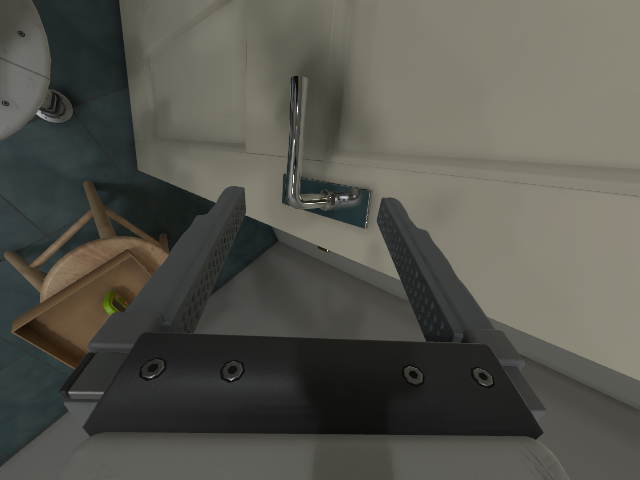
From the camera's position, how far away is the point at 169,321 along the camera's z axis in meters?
0.08

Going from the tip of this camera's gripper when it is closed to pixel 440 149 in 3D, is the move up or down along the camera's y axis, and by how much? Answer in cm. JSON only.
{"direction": "up", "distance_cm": 5.6}

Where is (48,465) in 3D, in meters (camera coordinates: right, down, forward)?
(-0.934, 0.775, 0.947)

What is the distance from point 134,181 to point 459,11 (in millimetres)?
1160

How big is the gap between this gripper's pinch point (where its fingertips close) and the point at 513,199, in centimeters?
14.3

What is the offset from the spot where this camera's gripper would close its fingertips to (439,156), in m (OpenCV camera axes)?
(0.107, -0.051, 0.071)

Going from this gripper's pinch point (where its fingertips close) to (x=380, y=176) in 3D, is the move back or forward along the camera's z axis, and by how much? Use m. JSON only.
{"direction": "forward", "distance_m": 0.103}

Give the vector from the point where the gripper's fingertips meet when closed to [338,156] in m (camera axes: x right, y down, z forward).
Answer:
(0.025, -0.073, 0.143)

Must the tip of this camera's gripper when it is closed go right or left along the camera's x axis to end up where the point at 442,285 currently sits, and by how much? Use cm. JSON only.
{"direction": "right", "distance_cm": 4.8}

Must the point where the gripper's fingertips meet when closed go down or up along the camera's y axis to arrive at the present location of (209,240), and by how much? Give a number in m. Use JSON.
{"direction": "down", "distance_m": 0.021}

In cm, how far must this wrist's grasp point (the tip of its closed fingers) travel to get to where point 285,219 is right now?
23.3

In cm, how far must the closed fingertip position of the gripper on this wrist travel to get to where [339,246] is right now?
16.3

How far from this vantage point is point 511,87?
0.619 feet

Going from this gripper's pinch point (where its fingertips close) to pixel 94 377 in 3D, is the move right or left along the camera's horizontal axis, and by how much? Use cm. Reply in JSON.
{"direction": "left", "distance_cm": 4.5}

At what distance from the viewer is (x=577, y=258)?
0.17 metres

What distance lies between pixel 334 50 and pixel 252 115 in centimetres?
17.4

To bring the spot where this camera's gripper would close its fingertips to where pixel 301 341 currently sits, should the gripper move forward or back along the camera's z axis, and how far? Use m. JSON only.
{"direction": "back", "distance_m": 0.105}

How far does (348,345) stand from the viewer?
62mm

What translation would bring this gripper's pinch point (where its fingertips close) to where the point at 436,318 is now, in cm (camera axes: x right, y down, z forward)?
(4.3, 4.8, -7.4)

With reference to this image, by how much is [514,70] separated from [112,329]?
0.844ft
